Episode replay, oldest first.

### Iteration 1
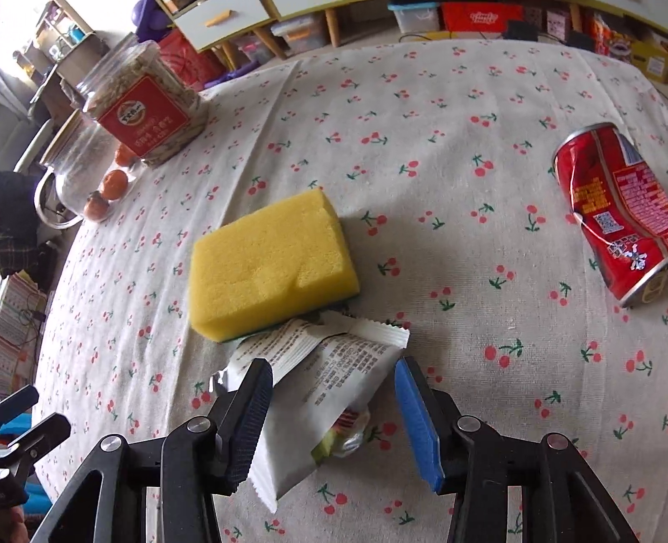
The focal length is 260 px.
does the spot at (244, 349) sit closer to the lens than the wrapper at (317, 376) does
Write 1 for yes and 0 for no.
0

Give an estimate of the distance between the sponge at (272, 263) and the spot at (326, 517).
Roughly 0.129 metres.

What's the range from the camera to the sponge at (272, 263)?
Estimated at 0.143 metres.


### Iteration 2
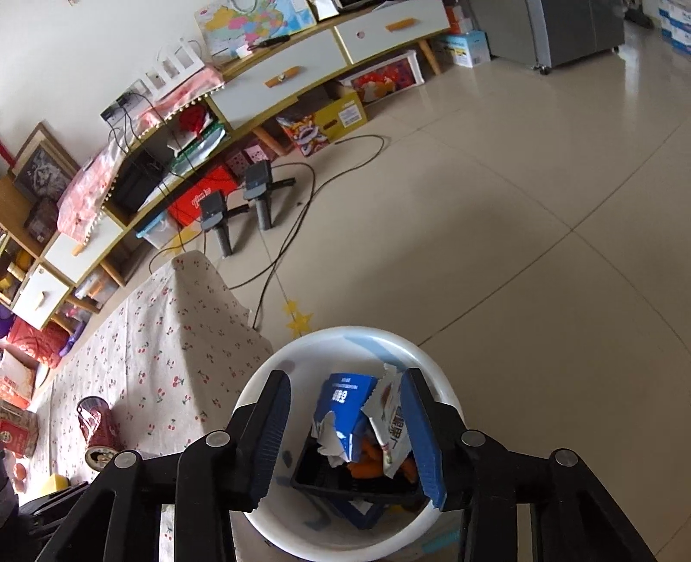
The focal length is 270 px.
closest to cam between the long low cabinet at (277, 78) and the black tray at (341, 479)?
The black tray is nearer.

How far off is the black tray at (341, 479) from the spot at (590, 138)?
My estimate is 1.068 metres.


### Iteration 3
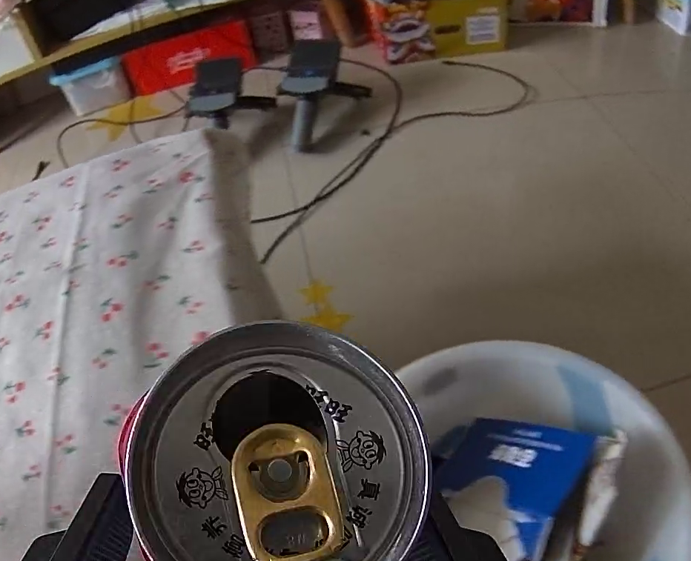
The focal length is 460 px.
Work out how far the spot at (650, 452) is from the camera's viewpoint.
0.241 metres, roughly.

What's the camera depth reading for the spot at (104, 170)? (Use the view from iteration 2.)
0.834 metres from the camera.

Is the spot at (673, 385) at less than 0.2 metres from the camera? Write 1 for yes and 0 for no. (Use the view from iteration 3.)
0

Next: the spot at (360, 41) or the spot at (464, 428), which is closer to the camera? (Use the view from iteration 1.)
Going with the spot at (464, 428).

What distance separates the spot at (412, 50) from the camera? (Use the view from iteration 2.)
It's roughly 1.032 metres from the lens.

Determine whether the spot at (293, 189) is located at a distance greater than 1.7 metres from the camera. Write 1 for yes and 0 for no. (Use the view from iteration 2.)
0

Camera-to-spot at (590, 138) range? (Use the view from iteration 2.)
About 0.671 metres from the camera.

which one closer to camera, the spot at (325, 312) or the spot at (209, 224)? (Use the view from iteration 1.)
Should be the spot at (325, 312).

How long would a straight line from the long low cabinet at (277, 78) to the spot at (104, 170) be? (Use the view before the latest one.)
It comes to 0.701 metres.

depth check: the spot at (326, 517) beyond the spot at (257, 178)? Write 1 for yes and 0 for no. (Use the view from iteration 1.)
0

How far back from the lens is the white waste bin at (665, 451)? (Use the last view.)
Close to 0.233 metres.

